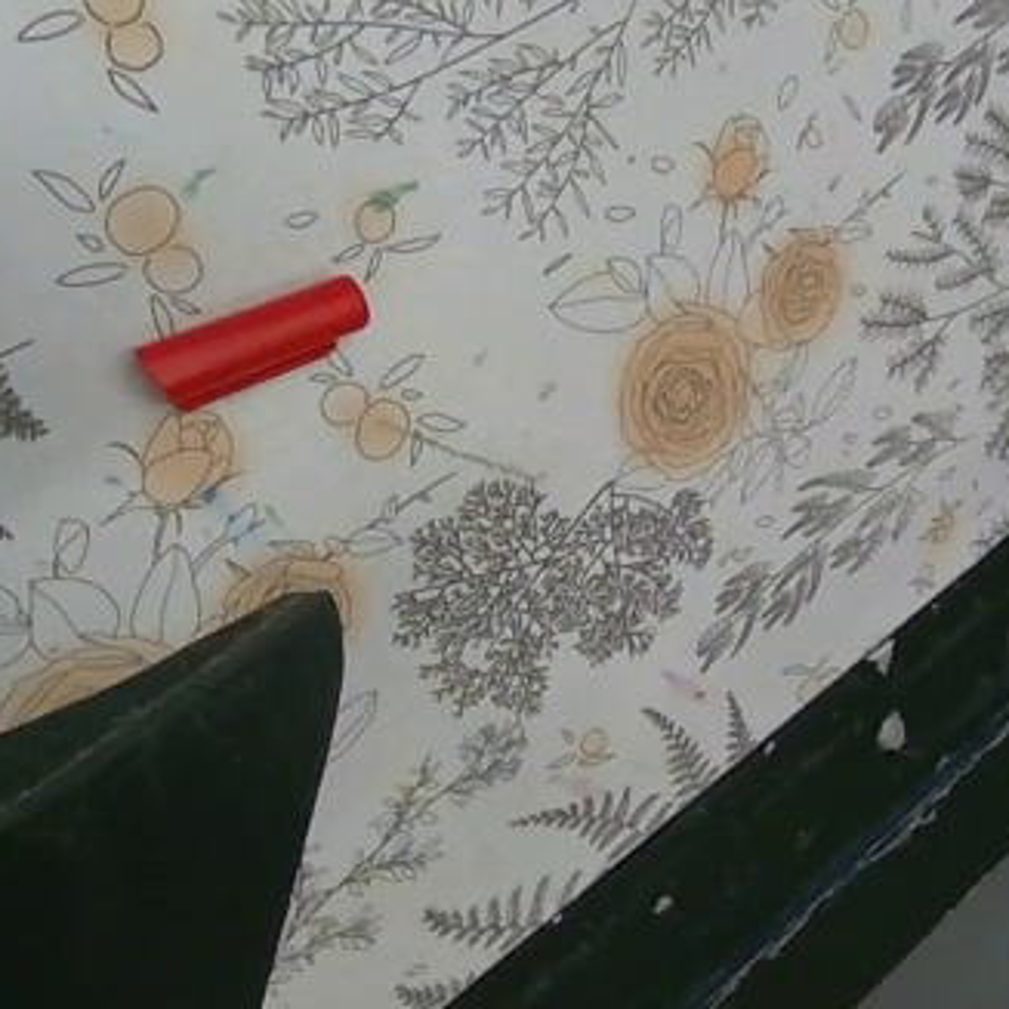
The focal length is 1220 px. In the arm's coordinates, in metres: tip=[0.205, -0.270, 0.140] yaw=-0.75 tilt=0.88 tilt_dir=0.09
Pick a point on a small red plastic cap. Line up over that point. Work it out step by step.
Small red plastic cap: at (226, 356)
Going straight down, the gripper lands at: (299, 443)
Error right in the image ~ -0.016 m
Error up in the image ~ 0.020 m
Image right, in the arm's axes = (cos(yaw), sin(yaw)) = (cos(-0.75), sin(-0.75)) = (0.732, -0.682)
Image up, in the arm's axes = (-sin(yaw), cos(yaw)) = (0.682, 0.732)
Move = error right * image right + error up * image up = -0.016 * (0.732, -0.682) + 0.020 * (0.682, 0.732) = (0.002, 0.026) m
Target = tip + move = (0.205, -0.270) + (0.002, 0.026) = (0.207, -0.244) m
Length of the move = sqrt(0.002**2 + 0.026**2) = 0.026 m
Already lined up (within 0.02 m)? 0.026 >= 0.02, so no
